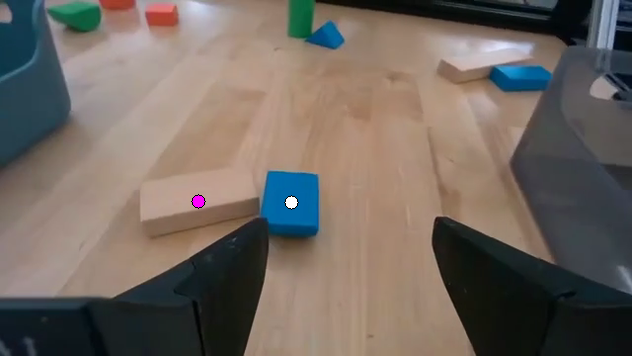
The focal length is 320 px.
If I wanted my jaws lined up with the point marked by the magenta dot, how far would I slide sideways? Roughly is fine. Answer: Just about 7 centimetres to the left.
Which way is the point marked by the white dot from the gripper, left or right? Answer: left
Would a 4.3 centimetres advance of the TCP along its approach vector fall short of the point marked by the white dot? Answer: Yes
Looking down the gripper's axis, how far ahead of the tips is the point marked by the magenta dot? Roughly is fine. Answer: About 6 centimetres, forward only.
